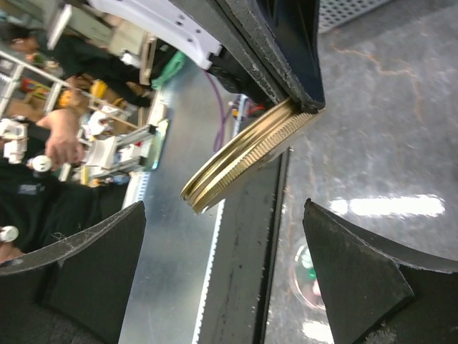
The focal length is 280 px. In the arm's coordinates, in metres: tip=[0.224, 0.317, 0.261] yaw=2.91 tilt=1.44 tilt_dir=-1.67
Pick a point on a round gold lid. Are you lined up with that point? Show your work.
Round gold lid: at (268, 136)
Spot straight below the gripper: (382, 271)
Gap right in the picture ≈ 0.051 m, ignoring height (the point only appears left of the landing spot because of the viewpoint)
Gap up in the picture ≈ 0.008 m
Picture right, in the arm's axes = (cos(yaw), sin(yaw)) = (cos(2.91), sin(2.91)) = (-0.973, 0.230)
Picture up, in the arm's axes = (-sin(yaw), cos(yaw)) = (-0.230, -0.973)
Move = gap right · picture right + gap up · picture up = 0.051 · (-0.973, 0.230) + 0.008 · (-0.230, -0.973) = (-0.051, 0.004) m
Target = tip + move = (0.224, 0.317) + (-0.051, 0.004) = (0.173, 0.321) m
Distance to move = √((-0.051)² + 0.004²) = 0.051 m
Lined up (within 0.02 m)? 0.051 ≥ 0.02, so no
